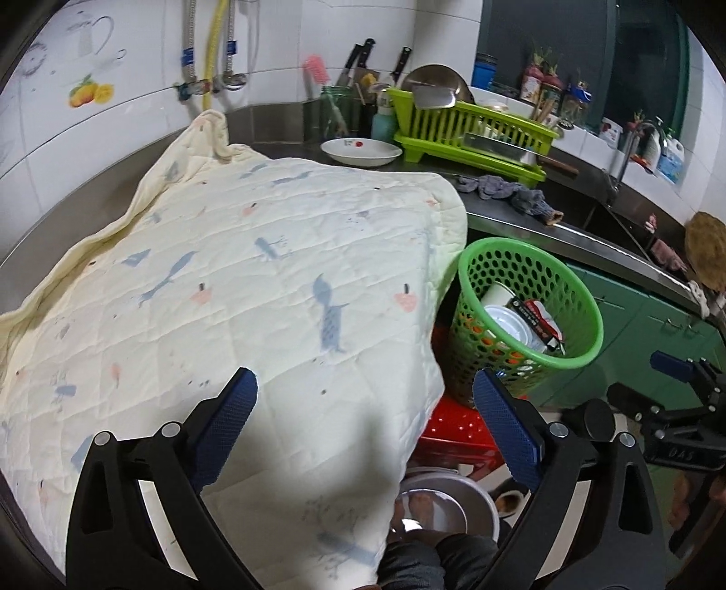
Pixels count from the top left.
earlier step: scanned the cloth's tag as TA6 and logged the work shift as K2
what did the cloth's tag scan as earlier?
the cloth's tag scanned as TA6.

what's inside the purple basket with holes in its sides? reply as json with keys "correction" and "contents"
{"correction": "the basket with holes is green, not purple", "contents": "some packaging and containers that look like trash"}

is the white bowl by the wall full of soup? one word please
no

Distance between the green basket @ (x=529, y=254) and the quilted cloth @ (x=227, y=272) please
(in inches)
19.5

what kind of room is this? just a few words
a kitchen with tiled walls

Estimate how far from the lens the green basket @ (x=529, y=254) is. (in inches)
18.1

